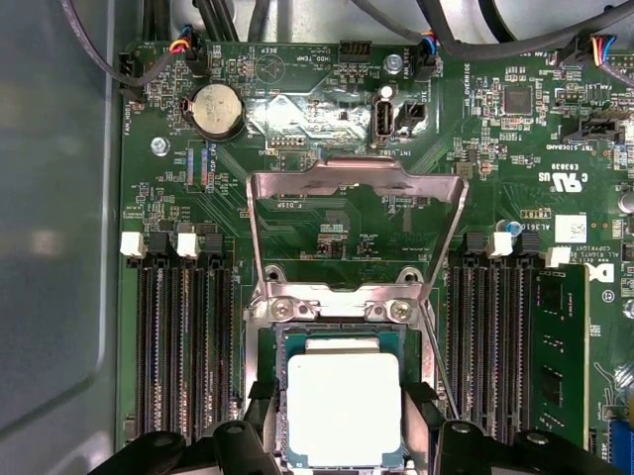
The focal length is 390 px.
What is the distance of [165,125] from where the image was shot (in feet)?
0.522

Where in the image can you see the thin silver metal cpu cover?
(357, 173)

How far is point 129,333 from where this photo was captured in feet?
0.513

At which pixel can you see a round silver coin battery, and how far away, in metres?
[216,110], 0.154 metres

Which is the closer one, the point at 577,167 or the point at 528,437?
the point at 528,437

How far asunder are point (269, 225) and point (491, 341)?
0.101 metres

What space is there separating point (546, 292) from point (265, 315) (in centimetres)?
10.7

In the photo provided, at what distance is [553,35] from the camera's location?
6.03 inches

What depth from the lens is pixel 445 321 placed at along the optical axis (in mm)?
158

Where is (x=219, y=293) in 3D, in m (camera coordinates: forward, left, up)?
(0.156, 0.039, -0.020)

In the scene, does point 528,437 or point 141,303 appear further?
point 141,303

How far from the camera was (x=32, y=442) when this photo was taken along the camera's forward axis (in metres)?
0.115

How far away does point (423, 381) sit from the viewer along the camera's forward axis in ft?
0.482

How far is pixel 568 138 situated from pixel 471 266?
6.8 cm

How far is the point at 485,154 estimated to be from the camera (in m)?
0.160

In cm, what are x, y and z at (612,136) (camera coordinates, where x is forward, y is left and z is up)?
(16.0, -12.3, 4.4)

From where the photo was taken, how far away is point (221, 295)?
156 mm

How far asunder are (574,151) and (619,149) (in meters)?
0.019

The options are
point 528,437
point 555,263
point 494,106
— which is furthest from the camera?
point 494,106
